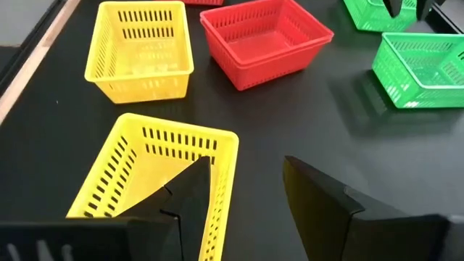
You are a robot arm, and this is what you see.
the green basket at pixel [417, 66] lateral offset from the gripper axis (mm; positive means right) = 299
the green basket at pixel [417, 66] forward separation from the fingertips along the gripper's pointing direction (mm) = 307
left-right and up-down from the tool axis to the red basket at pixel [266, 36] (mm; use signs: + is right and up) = 46, 64
